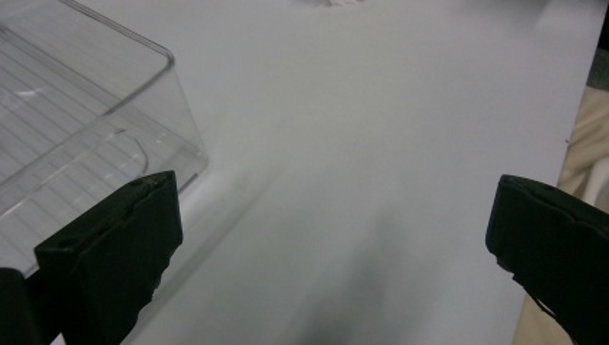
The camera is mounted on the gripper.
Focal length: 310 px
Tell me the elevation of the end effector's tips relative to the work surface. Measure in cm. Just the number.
6.8
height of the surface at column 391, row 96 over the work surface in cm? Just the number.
0.0
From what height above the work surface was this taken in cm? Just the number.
16.8
